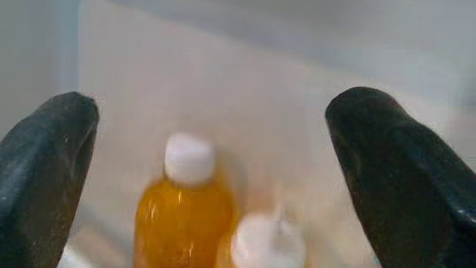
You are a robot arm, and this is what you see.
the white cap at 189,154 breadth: 2.8 cm
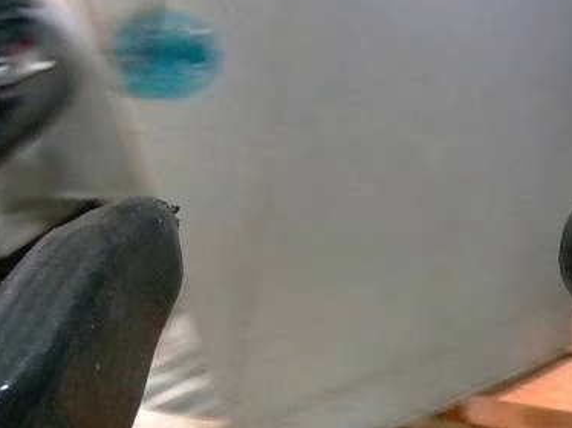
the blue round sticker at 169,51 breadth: 7.0 cm
